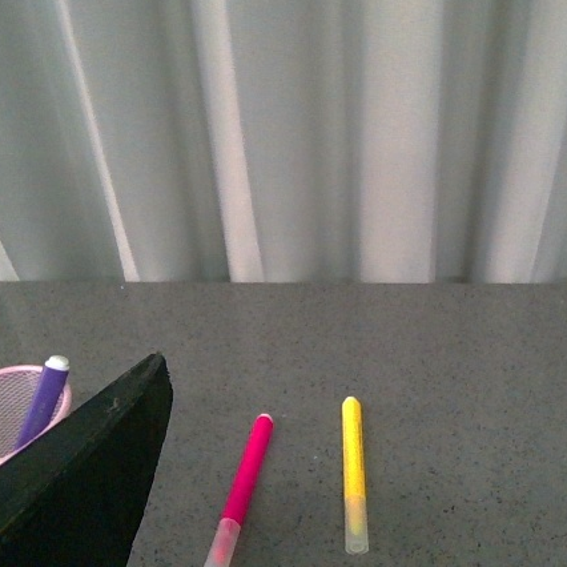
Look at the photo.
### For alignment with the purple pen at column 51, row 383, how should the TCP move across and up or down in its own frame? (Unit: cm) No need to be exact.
19 to the left and 17 down

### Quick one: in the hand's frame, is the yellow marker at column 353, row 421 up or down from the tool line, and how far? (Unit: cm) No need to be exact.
27 down

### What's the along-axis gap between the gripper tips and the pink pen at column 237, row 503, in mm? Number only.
158

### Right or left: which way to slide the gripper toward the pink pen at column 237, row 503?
left

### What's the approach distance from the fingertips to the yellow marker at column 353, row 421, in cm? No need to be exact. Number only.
23

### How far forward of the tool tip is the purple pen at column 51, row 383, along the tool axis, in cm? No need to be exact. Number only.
18

